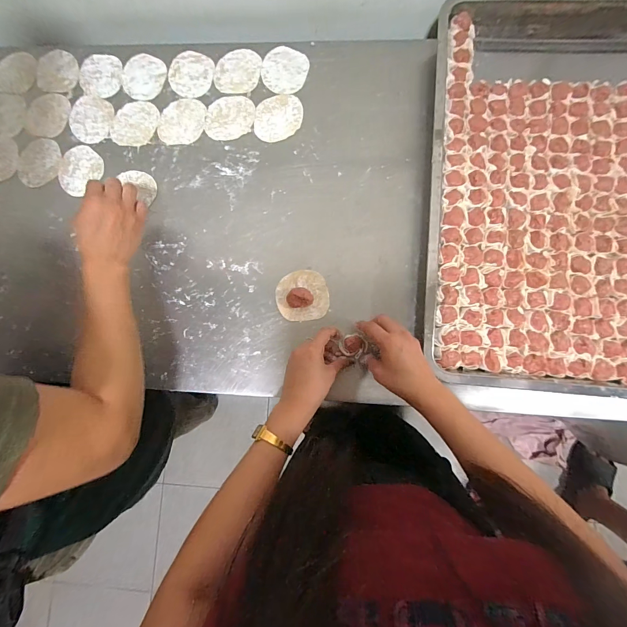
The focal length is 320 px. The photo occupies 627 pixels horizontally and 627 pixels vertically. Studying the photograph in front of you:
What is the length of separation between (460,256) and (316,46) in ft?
1.442

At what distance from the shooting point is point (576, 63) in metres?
0.639

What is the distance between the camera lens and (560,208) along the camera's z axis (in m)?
0.487

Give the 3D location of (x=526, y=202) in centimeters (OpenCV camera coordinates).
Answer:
(30.7, -15.9, 49.0)

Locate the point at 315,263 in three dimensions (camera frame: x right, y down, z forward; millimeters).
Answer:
(1, -79, 519)

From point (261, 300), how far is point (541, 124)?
49.6cm

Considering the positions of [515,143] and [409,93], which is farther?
[409,93]

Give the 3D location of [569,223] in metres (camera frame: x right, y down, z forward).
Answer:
(0.365, -0.128, 0.486)

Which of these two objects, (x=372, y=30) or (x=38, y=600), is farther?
(x=38, y=600)

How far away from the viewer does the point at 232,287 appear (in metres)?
0.517

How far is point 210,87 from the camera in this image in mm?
566

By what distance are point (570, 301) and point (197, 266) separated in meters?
0.551

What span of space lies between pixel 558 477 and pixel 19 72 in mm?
1823

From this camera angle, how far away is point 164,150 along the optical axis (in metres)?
0.551

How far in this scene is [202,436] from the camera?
1.255 meters

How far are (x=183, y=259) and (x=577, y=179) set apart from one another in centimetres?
60.6

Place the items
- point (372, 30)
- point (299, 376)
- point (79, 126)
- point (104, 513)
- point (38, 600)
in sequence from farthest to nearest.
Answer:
point (38, 600) > point (372, 30) > point (79, 126) > point (104, 513) > point (299, 376)

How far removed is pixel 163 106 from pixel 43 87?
0.220 m

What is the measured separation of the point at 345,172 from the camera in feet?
1.760

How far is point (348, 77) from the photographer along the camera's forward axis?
556 mm

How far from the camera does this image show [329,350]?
18.89 inches

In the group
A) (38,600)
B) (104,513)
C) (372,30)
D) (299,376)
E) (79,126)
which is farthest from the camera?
(38,600)

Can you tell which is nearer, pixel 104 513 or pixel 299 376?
pixel 299 376
